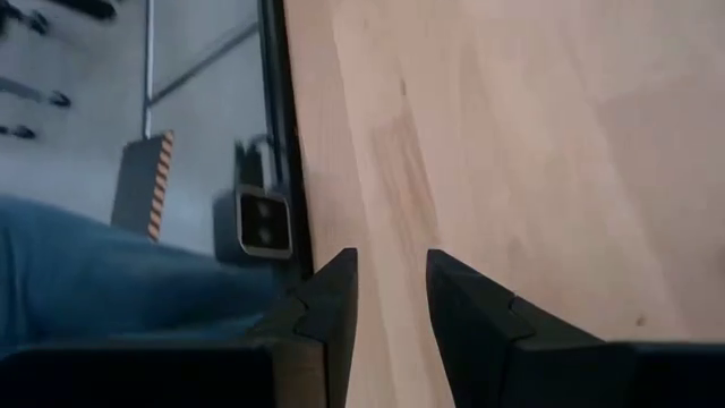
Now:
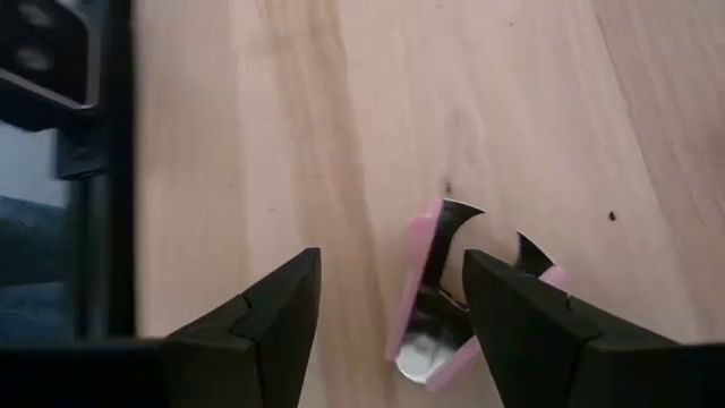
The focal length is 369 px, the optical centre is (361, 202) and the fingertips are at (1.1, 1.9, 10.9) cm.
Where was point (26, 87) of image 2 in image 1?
[262, 253]
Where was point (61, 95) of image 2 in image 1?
[276, 251]
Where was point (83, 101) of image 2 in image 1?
[287, 249]
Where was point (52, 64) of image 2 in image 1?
[271, 234]
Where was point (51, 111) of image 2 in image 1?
[271, 260]
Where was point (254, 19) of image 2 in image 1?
[375, 184]
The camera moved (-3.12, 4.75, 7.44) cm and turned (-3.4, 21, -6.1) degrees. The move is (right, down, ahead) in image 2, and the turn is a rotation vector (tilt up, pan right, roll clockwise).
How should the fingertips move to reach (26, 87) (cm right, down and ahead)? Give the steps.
Same point in image 1: (262, 253)
Lens distortion: small
Without the rotation = (262, 253) rotated by (3.4, -21, 6.1) degrees = (89, 217)
Parallax in y = 217 − 87 = 130 px
Pixels from centre = 217 − 202 = 15 px
Depth = (focal length × move down − pixels from centre × move ahead) / parallax = (369 × 4.75 − 15 × 7.44) / 130 = (1752.75 − 111.6) / 130 = 1641.15 / 130 = 12.6 cm
Right of the camera ≈ -11.6 cm
Down from the camera ≈ -4.0 cm
Offset = (right, down, depth) − fingertips = (-11.6, -4.0, 12.6) − (1.1, 1.9, 10.9) = (-12.7, -5.9, 1.7) cm
If I closed now, would that point be between the fingertips? no
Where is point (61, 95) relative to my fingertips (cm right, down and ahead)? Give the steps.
Same point in image 1: (276, 251)
Lens distortion: small
Without the rotation = (276, 251) rotated by (3.4, -21, 6.1) degrees = (109, 216)
Parallax in y = 216 − 95 = 121 px
Pixels from centre = 216 − 202 = 14 px
Depth = (focal length × move down − pixels from centre × move ahead) / parallax = (369 × 4.75 − 14 × 7.44) / 121 = (1752.75 − 104.16) / 121 = 1648.59 / 121 = 13.6 cm
Right of the camera ≈ -11.2 cm
Down from the camera ≈ -4.0 cm
Offset = (right, down, depth) − fingertips = (-11.2, -4.0, 13.6) − (1.1, 1.9, 10.9) = (-12.3, -5.9, 2.7) cm
If I closed now, would that point be between the fingertips? no
